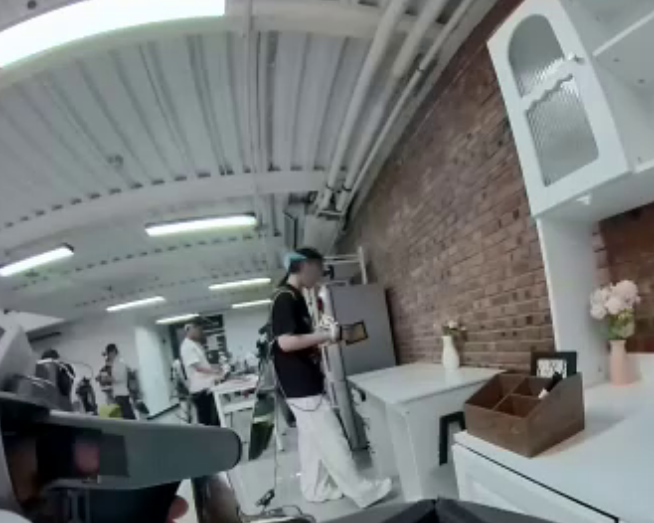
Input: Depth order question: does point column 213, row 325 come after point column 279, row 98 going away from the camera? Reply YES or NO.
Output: YES
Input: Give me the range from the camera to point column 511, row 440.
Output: roughly 0.37 m
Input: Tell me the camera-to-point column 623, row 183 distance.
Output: roughly 0.47 m
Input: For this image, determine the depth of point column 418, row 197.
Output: roughly 2.14 m
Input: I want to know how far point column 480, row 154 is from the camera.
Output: roughly 1.42 m
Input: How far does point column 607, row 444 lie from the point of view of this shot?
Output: roughly 0.27 m
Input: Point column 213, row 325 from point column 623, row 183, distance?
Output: roughly 5.10 m
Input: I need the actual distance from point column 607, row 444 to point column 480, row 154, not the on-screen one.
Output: roughly 1.46 m
